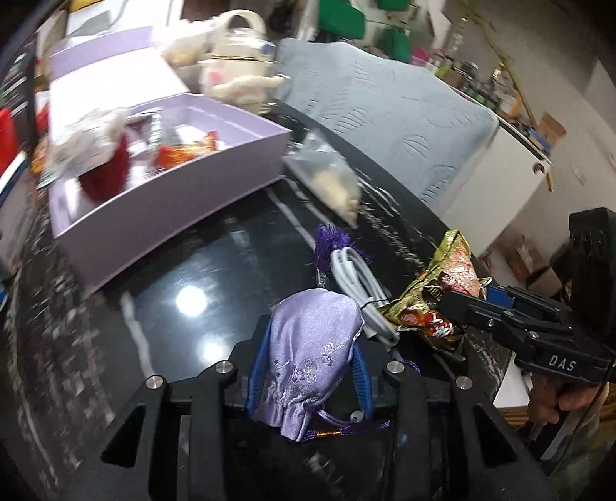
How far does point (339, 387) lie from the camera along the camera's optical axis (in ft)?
0.43

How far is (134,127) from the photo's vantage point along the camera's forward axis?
7.38 inches

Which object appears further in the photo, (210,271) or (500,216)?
(500,216)

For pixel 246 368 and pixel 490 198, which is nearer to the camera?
pixel 246 368

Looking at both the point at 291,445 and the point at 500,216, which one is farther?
the point at 500,216

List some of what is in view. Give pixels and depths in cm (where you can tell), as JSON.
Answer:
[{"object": "purple tassel", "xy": [331, 239]}, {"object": "lilac satin pouch", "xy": [308, 358], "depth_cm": 9.3}, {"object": "coiled white cable", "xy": [358, 281]}, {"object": "black marble table", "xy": [185, 278], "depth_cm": 15.3}, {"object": "lilac box", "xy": [169, 185], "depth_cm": 13.9}]

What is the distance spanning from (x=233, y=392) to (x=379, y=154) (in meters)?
0.50

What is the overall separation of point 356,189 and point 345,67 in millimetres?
446

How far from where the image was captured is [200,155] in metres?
0.20

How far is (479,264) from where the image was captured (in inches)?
10.18

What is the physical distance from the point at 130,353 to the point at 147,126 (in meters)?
0.23

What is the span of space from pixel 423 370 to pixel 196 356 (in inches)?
6.25

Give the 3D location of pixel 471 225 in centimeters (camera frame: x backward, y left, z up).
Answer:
(-129.4, -109.8, 23.6)

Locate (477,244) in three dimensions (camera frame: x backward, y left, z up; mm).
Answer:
(-1309, -1167, 112)

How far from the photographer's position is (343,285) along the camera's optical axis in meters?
0.14

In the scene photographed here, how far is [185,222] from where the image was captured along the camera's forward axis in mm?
175

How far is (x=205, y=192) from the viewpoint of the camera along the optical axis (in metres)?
0.17

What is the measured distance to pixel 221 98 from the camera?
23.7 cm
